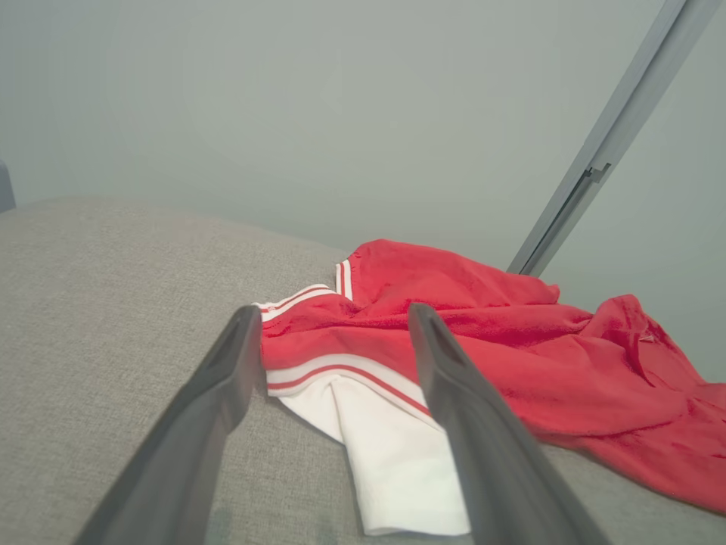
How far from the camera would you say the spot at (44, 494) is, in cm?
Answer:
14.0 centimetres
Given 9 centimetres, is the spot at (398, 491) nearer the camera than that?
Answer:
no
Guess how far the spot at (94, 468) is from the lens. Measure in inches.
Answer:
6.0 inches
